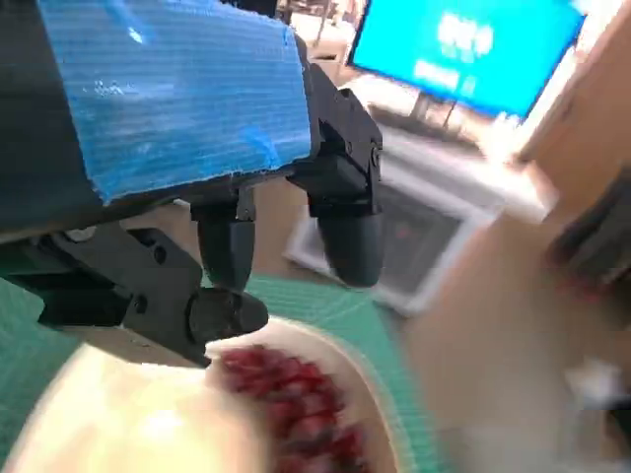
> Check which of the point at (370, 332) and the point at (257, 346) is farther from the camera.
point at (370, 332)
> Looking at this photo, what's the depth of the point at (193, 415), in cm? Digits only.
28.8
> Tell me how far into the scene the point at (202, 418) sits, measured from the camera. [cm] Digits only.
28.8
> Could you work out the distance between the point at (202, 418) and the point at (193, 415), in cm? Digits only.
0.7
